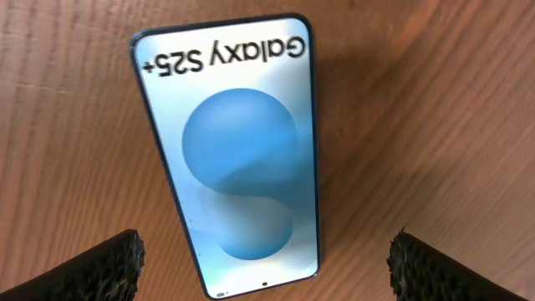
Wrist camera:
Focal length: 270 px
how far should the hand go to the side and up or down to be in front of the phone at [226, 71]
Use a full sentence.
For a straight-on approach to the phone at [226, 71], shift the end effector 1.8 cm to the left and 5.1 cm up.

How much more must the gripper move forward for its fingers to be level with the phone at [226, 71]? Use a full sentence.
Looking down the gripper's axis, the fingertips are behind the phone at [226, 71] by 5.0 cm.

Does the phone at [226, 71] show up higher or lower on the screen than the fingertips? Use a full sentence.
The phone at [226, 71] is higher in the shot.

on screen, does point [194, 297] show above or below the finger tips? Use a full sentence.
In the picture, point [194, 297] is below the finger tips.

